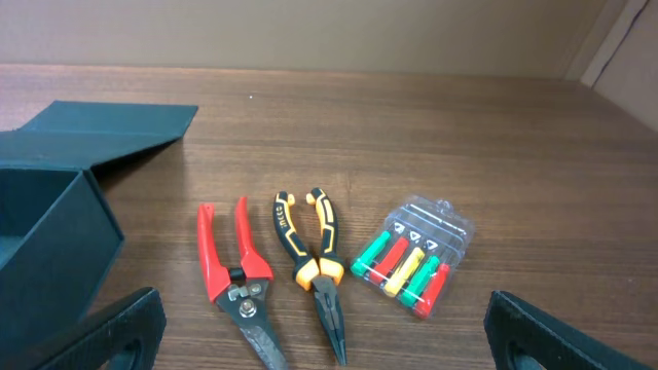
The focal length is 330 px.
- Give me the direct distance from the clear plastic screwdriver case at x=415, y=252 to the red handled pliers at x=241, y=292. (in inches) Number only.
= 5.8
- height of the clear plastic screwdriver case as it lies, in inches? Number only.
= 0.7
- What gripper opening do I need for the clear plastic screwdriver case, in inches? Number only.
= 2.9
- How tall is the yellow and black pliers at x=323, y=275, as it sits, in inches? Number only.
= 0.9
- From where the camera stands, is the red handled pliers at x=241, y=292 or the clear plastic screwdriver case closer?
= red handled pliers
